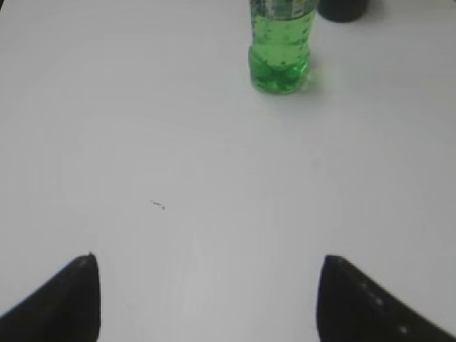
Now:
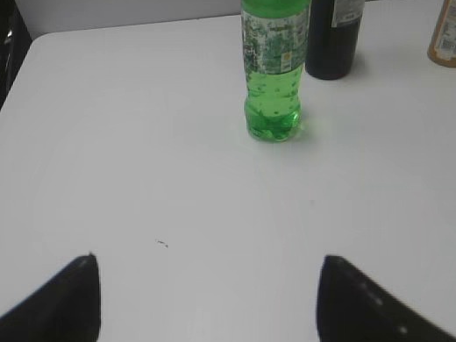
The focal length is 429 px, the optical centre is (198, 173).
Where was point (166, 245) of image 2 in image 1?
[162, 206]
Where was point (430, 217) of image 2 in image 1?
[441, 181]
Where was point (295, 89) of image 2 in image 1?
[305, 36]
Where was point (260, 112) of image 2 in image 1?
[265, 61]
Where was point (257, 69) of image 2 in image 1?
[265, 14]
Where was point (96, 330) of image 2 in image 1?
on the gripper
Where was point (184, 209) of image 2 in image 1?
[182, 166]
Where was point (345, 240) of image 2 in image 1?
[351, 204]
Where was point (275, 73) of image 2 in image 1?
[285, 18]
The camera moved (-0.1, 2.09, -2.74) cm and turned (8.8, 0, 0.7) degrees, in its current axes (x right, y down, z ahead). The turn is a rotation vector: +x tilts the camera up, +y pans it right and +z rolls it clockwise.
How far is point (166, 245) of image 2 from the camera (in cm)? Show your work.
In image 1: (162, 206)
Lens distortion: small
With the camera's turn undone = (162, 206) rotated by (-8.8, 0, -0.7) degrees = (162, 274)
Disparity in y = 274 - 245 = 29 px
Pixels from centre = 274 - 173 = 101 px
Depth = (focal length * move down - pixels from centre * move ahead) / disparity = (429 * 2.09 - 101 * (-2.74)) / 29 = (896.61 - (-276.74)) / 29 = 1173.35 / 29 = 40.5 cm
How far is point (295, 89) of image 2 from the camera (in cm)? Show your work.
In image 1: (305, 36)
Lens distortion: small
With the camera's turn undone = (305, 36) rotated by (-8.8, 0, -0.7) degrees = (300, 105)
Disparity in y = 105 - 89 = 16 px
Pixels from centre = 105 - 173 = -68 px
Depth = (focal length * move down - pixels from centre * move ahead) / disparity = (429 * 2.09 - (-68) * (-2.74)) / 16 = (896.61 - 186.32) / 16 = 710.29 / 16 = 44.4 cm
